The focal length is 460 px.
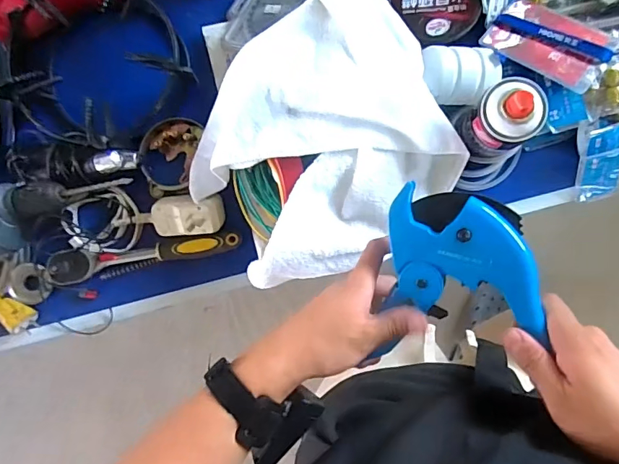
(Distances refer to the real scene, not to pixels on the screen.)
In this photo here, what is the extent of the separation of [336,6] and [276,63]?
88 mm

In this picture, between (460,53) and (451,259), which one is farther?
(460,53)

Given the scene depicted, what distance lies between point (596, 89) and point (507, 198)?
16.8 centimetres

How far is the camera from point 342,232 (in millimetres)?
508

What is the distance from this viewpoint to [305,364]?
0.356 m

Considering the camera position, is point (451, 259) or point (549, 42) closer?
point (451, 259)

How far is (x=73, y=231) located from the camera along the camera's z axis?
60.9 cm

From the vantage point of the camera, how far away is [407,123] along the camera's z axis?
1.584 ft

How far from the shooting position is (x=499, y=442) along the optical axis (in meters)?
0.312

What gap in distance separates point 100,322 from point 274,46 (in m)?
0.418

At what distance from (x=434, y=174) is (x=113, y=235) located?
416mm

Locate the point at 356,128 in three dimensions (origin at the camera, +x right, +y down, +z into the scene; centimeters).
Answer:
(5.0, -11.0, 48.4)

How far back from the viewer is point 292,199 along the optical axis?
0.495 meters

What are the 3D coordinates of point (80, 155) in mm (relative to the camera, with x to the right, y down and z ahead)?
(-272, -92, 566)

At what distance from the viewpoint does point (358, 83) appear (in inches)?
18.91

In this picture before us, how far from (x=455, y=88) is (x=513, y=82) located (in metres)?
0.103

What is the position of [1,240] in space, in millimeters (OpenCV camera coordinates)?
(-363, 10, 570)

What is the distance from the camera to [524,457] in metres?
0.297

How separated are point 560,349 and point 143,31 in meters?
0.580

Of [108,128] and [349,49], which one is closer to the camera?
[349,49]

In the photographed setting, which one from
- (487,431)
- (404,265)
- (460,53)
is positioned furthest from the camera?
(460,53)

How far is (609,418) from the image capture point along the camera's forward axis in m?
0.297

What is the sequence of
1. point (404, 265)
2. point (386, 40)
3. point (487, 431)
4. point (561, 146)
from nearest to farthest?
point (487, 431) → point (404, 265) → point (386, 40) → point (561, 146)
